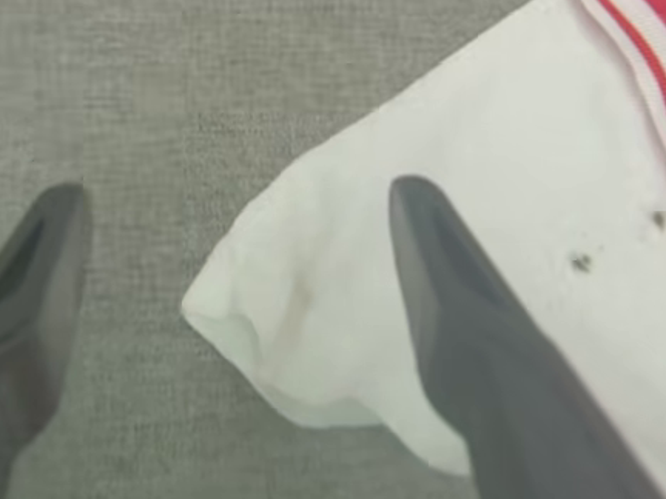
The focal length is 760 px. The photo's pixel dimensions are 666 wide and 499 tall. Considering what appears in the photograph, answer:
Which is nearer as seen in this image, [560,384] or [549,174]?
[560,384]

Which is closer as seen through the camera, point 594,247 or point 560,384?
point 560,384

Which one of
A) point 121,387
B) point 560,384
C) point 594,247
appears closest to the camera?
point 560,384

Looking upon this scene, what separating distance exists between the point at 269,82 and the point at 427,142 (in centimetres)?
4.0

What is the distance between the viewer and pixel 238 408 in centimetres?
16.2

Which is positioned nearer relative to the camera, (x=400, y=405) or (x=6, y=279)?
(x=6, y=279)

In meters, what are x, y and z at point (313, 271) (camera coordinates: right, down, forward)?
(-0.004, 0.005, 0.166)

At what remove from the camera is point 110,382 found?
0.16 metres

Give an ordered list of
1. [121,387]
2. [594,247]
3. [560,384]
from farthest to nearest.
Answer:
[594,247], [121,387], [560,384]

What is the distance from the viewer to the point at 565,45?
0.19 meters

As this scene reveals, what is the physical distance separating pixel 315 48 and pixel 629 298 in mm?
94

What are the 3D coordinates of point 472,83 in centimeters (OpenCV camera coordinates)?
(3.4, -4.0, 18.4)

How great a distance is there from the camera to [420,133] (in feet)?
0.59

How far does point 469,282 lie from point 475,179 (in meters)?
0.10

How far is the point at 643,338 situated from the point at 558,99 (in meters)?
0.06

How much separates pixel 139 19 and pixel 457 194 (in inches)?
3.38

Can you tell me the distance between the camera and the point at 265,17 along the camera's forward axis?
0.590ft

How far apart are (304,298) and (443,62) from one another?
0.07 meters

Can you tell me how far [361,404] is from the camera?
6.51 inches

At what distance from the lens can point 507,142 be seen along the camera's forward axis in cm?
18.2

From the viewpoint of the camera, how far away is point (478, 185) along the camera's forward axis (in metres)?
0.18

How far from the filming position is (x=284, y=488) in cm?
16.2

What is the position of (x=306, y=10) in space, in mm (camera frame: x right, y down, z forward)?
(-7, -59, 182)
